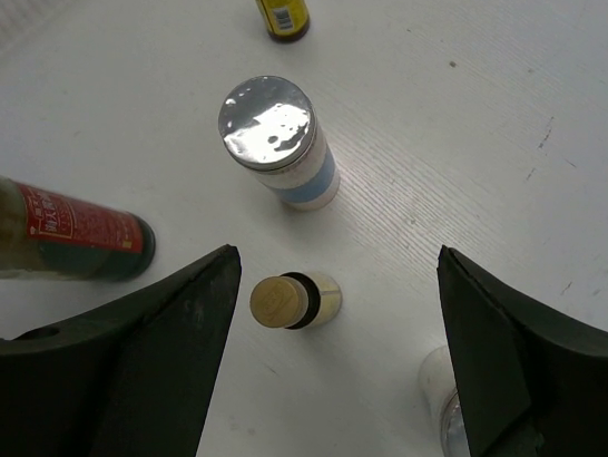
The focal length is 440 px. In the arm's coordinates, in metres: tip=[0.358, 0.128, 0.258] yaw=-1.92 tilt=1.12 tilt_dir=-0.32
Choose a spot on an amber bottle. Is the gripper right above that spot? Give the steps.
Amber bottle: at (292, 302)
Spot straight below the gripper: (364, 289)
Offset right in the picture ≈ -0.033 m
Offset up in the picture ≈ -0.014 m
Picture right, in the arm's axes = (cos(yaw), sin(yaw)) = (cos(-1.92), sin(-1.92)) = (-0.342, -0.940)
Picture up, in the arm's axes = (-sin(yaw), cos(yaw)) = (0.940, -0.342)
Move = offset right × picture right + offset up × picture up = -0.033 × (-0.342, -0.940) + (-0.014) × (0.940, -0.342) = (-0.002, 0.036) m
Goal = tip + move = (0.358, 0.128) + (-0.002, 0.036) = (0.356, 0.164) m
Length of the move = √((-0.002)² + 0.036²) = 0.036 m
Lined up (within 0.02 m)? 0.036 ≥ 0.02, so no
